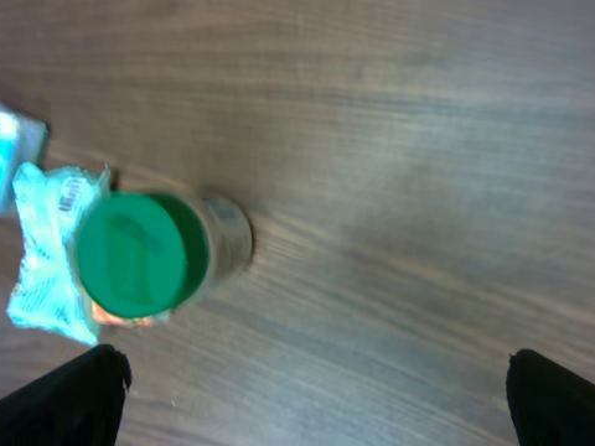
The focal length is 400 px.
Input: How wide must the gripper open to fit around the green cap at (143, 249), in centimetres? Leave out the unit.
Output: 6.9
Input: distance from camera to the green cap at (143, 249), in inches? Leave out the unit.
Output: 7.7
